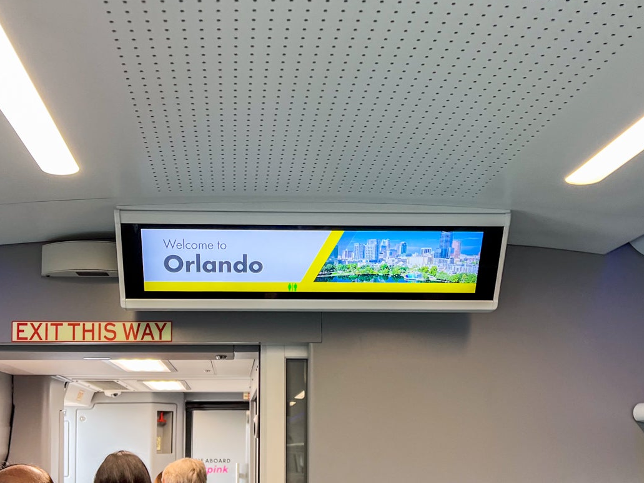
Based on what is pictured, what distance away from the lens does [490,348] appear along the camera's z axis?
14.0 ft

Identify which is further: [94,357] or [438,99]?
[94,357]

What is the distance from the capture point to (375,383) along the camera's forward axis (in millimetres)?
4179

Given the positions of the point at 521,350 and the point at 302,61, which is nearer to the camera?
the point at 302,61

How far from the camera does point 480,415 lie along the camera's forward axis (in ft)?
13.8

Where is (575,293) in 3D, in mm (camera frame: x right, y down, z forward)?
(1267, 262, 4367)

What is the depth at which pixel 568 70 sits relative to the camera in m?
2.34

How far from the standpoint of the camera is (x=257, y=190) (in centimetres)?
349

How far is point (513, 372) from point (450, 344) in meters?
0.34

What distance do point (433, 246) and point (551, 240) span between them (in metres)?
0.77

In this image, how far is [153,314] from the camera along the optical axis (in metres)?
4.14

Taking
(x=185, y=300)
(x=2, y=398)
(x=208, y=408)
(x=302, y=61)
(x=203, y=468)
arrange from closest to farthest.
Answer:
(x=302, y=61) < (x=185, y=300) < (x=203, y=468) < (x=2, y=398) < (x=208, y=408)

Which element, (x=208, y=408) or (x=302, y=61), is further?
(x=208, y=408)

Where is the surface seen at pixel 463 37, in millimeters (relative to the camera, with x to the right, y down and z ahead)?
(346, -497, 2147)

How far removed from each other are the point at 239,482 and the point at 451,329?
21.1 ft

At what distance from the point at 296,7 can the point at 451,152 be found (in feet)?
3.86

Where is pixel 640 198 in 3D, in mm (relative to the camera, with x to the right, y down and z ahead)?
(1300, -176, 3572)

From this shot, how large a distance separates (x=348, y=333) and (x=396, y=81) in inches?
78.6

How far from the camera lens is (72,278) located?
4153 millimetres

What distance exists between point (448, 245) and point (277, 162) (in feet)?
3.35

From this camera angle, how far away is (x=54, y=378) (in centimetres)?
793

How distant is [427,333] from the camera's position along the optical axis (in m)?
4.24

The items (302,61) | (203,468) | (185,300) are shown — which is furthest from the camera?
(203,468)
